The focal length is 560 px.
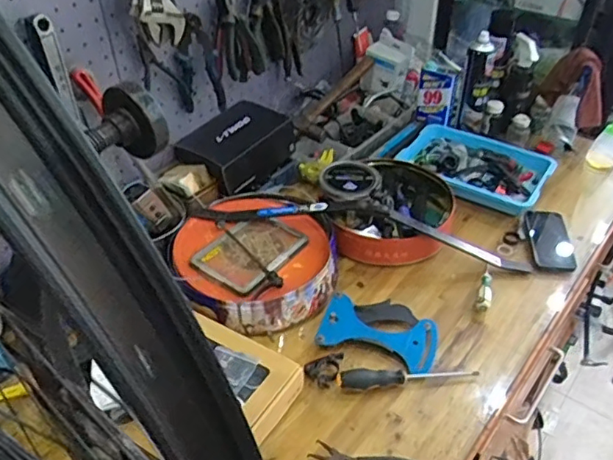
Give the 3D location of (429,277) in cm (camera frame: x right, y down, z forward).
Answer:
(23.6, 9.2, 105.7)

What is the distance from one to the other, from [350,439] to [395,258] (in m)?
0.395

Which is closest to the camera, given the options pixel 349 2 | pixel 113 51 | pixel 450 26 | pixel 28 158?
pixel 28 158

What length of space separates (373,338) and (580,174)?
0.784 meters

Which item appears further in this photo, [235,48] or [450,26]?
[450,26]

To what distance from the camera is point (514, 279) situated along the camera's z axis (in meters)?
1.051

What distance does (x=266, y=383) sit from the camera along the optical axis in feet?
2.642

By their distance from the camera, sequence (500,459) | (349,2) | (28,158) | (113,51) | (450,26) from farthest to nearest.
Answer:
(450,26) > (349,2) > (500,459) > (113,51) > (28,158)

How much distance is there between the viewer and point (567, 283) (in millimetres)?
1052

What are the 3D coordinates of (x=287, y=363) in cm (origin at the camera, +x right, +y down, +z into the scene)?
(-2.7, 19.9, 82.4)

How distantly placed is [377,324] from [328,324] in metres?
0.087

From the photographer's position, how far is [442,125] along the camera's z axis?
4.664 feet

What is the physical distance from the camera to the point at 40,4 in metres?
0.854

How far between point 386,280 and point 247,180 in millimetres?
358

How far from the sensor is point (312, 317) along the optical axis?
0.955 metres

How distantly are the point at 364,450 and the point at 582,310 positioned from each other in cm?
107.9

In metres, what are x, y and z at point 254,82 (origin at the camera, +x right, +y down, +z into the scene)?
(-0.110, -0.316, 1.238)

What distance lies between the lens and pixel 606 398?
70.40 inches

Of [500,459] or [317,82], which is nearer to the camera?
[500,459]

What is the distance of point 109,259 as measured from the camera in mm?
144

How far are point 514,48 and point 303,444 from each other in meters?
1.132

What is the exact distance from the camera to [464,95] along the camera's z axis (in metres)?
1.365

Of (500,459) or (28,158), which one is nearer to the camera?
(28,158)
